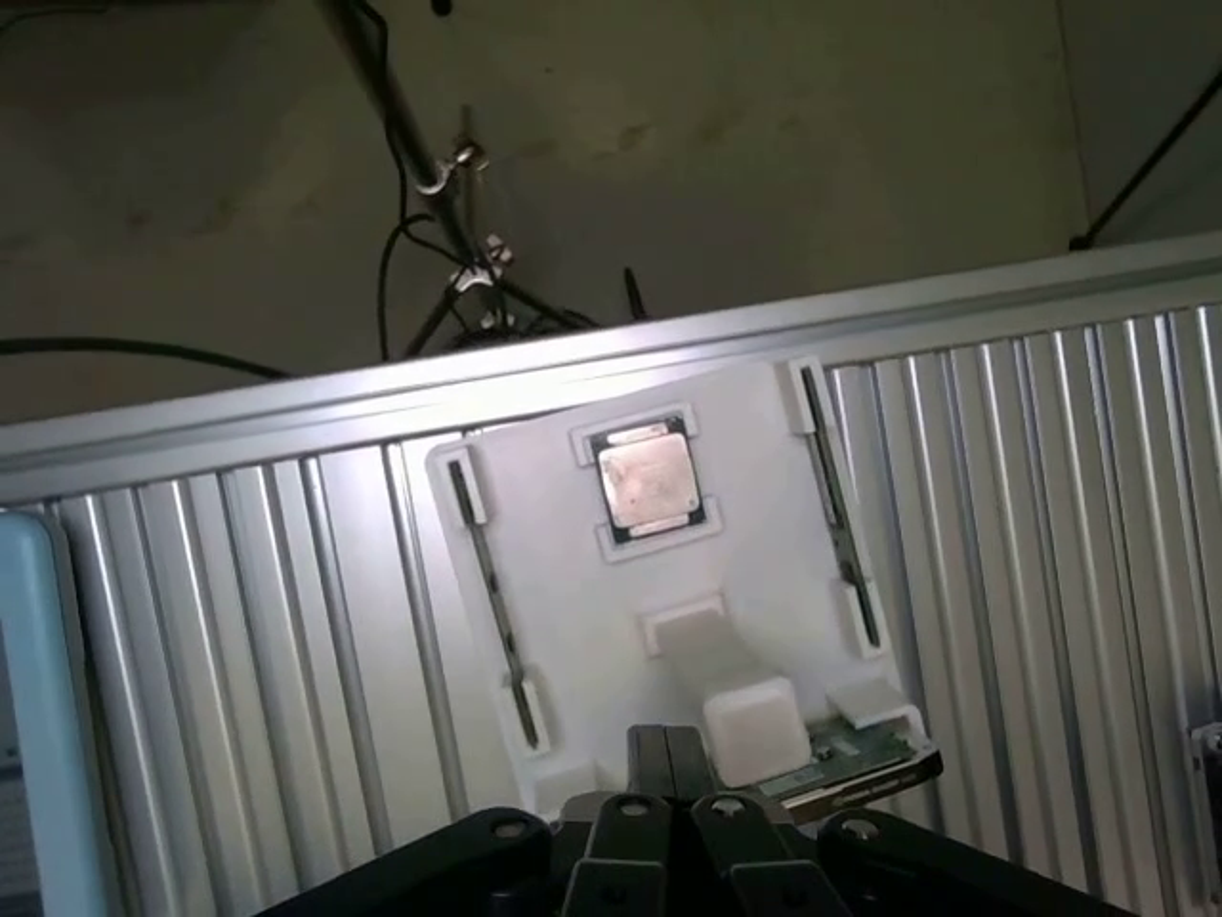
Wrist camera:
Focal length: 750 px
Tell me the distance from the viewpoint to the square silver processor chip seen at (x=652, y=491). around 34.7 centimeters
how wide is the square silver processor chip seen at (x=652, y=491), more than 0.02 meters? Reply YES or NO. YES
